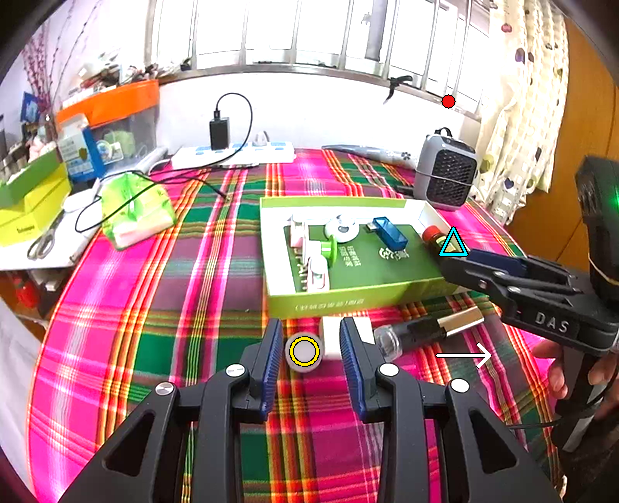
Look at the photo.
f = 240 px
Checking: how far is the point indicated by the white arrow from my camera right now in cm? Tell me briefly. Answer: Looks like 18 cm.
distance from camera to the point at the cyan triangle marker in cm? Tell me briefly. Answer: Approximately 27 cm.
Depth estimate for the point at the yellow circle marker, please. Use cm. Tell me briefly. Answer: Maybe 16 cm.
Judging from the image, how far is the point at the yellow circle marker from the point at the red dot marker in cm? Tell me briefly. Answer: They're about 88 cm apart.
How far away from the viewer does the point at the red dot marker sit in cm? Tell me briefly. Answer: The depth is 57 cm.
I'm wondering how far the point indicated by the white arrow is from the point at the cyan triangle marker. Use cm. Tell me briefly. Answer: Close to 15 cm.
